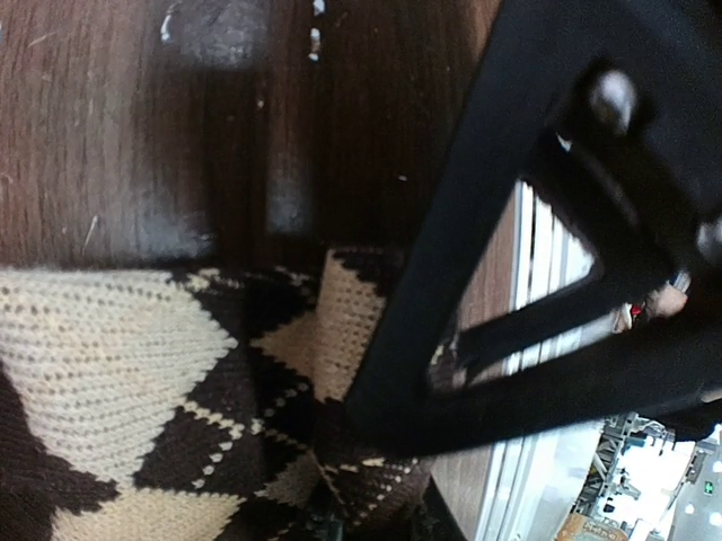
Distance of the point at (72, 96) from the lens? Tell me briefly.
Measured from the camera, the point at (72, 96) is 1.7 in away.

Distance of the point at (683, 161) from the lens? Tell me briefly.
Measured from the camera, the point at (683, 161) is 1.4 in away.

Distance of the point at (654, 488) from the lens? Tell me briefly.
Measured from the camera, the point at (654, 488) is 88.2 in away.

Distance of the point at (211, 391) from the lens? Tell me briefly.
Measured from the camera, the point at (211, 391) is 2.4 in away.

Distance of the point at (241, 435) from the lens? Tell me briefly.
Measured from the camera, the point at (241, 435) is 2.7 in away.

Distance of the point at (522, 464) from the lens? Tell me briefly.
Measured from the camera, the point at (522, 464) is 9.1 in away.

